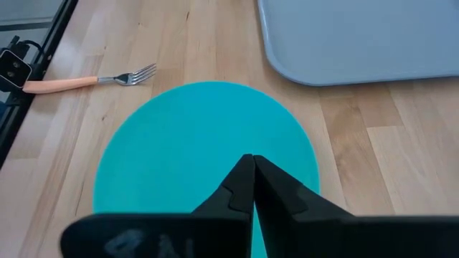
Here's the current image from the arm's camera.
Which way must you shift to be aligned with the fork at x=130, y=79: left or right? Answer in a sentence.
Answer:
Relative to the gripper, the fork at x=130, y=79 is on the left.
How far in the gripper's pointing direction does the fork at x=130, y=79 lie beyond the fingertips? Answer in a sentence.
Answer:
Along where the gripper points, the separation between its tips and the fork at x=130, y=79 is 26.0 centimeters.
